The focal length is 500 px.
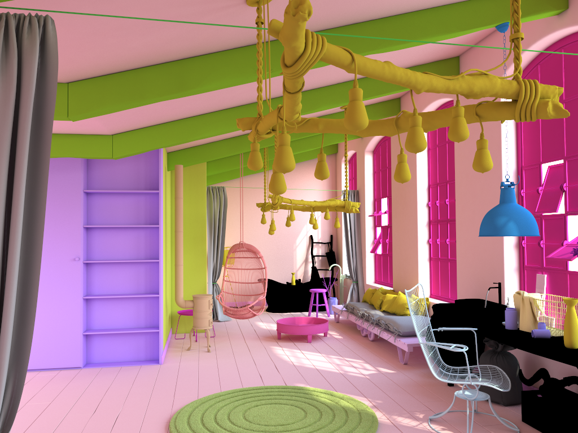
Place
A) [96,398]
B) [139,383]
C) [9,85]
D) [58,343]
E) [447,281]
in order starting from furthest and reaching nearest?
1. [447,281]
2. [58,343]
3. [139,383]
4. [96,398]
5. [9,85]

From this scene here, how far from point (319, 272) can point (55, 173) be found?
752cm

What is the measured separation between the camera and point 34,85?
225cm

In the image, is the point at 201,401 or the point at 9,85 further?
the point at 201,401

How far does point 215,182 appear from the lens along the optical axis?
12.2 m

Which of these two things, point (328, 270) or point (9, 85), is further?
point (328, 270)

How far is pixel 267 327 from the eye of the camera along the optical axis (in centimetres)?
946

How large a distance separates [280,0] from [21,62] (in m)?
1.84

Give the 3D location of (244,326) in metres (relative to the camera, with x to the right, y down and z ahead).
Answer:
(-0.84, 1.99, 9.54)

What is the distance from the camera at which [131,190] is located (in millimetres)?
6727

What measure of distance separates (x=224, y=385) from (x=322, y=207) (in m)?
3.67

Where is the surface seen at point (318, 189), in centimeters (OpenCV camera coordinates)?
(76, -85, 1279)

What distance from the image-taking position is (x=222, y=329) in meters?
9.26

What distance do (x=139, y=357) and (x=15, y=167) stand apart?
204 inches

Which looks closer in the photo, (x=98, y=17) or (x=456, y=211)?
(x=98, y=17)

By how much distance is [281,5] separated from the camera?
358 cm

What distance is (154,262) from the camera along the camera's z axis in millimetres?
6973

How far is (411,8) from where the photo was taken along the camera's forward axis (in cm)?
439

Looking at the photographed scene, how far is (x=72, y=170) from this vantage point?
259 inches

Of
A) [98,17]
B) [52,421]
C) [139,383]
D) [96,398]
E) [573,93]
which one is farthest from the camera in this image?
[139,383]

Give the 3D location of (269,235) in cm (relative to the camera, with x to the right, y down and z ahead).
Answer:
(-49, 33, 1253)

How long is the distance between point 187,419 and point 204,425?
226 millimetres

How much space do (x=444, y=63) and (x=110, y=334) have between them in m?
5.82
